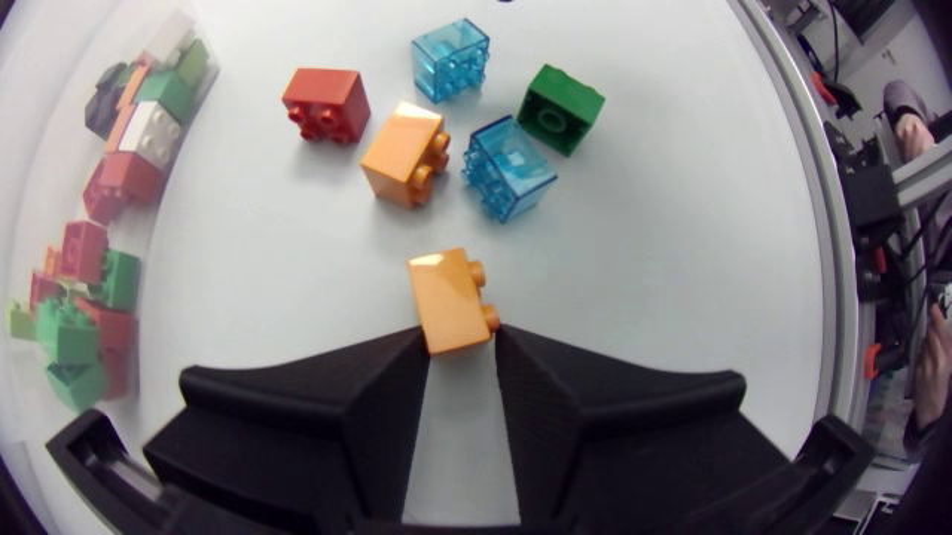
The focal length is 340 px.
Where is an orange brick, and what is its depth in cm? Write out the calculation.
Pixel: (449, 302)
Edges: (438, 253), (466, 346)
Size in pixels = √((466 - 438)² + (346 - 253)²) = 97 px
Real size ≈ 2.9 cm
Distance from the camera = focal length · real size / size in pixels = 340 · 2.9 / 97 = 10.2 cm
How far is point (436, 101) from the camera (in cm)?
15.7
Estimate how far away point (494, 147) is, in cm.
12.0
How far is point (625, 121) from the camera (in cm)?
16.5
